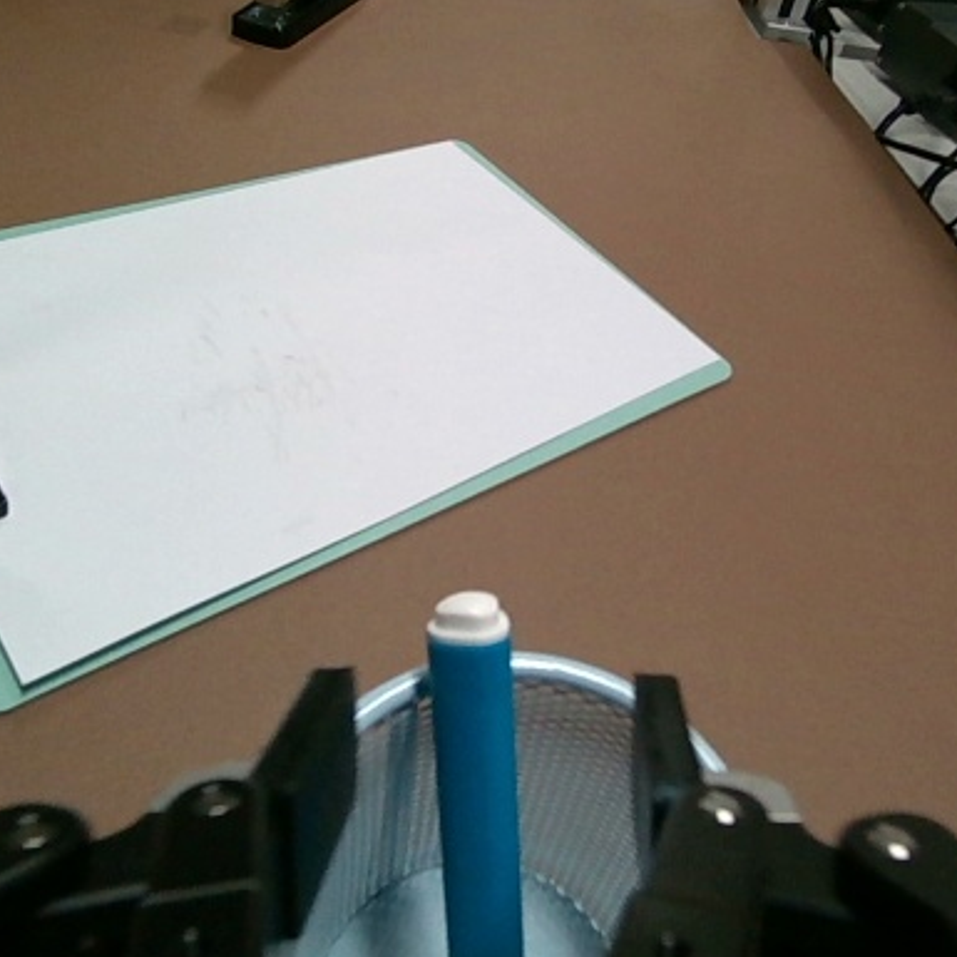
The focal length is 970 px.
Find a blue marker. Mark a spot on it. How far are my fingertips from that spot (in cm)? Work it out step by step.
Where the fingertips would meet: at (499, 727), depth ≈ 16.4 cm
Blue marker: at (478, 796), depth ≈ 15.8 cm
Forward = object depth − fingertip depth = 15.8 − 16.4 = -0.6 cm
Right of the fingertips ≈ -0.3 cm
Down from the fingertips ≈ 0.9 cm
Straight-line distance = √(forward² + right² + down²) = √((-0.6)² + (-0.3)² + 0.9²) = 1.1 cm
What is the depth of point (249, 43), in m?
0.590
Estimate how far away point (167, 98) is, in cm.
52.2
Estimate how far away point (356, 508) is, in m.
0.333
